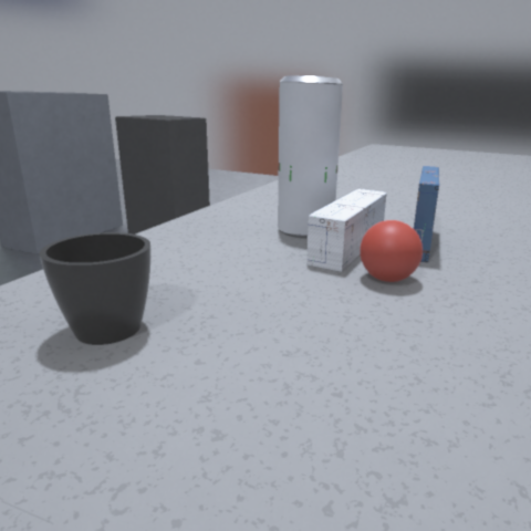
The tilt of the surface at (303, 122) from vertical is 0°.
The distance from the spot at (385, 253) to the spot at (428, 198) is 7 centimeters.
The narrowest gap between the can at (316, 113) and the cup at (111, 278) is 17 centimeters.
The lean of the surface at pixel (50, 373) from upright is 90°.
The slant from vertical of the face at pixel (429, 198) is 0°.
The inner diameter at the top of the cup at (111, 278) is 4 centimeters.
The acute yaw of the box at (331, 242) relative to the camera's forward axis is 29°.
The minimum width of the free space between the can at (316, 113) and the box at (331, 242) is 1 centimeter.
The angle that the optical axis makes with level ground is 21°.
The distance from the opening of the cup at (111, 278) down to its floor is 4 centimeters.
